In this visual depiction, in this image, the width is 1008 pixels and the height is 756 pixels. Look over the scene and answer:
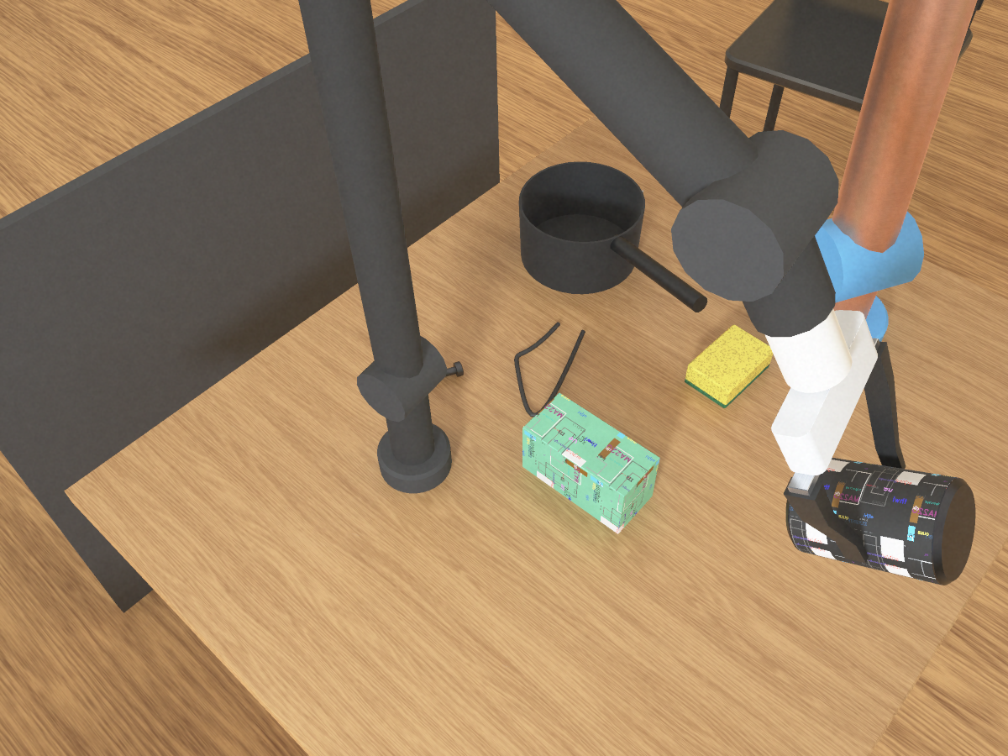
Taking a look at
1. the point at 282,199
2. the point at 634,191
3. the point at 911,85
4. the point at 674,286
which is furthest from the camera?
the point at 282,199

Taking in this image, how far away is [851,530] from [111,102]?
8.950ft

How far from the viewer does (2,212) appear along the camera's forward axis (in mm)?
2448

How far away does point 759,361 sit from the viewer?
3.742 feet

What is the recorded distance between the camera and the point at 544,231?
4.410 feet

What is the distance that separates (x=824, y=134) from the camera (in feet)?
8.546

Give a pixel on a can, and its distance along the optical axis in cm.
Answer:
(895, 520), 62.2 cm

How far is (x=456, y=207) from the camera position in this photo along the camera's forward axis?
1.836 meters

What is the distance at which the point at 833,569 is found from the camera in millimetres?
996

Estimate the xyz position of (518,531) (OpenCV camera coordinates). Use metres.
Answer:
(0.016, 0.171, 1.032)

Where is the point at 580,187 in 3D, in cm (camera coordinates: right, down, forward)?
(11.0, -27.3, 133.0)

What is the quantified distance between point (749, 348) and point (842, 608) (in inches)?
13.34

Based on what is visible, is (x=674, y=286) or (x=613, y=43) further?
(x=674, y=286)

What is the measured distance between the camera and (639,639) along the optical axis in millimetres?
949

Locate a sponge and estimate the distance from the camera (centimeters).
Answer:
[728,365], 113.7 centimeters

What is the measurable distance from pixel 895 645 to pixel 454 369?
0.587m

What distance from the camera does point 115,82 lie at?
2.828m

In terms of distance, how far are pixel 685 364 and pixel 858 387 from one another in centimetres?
59.5
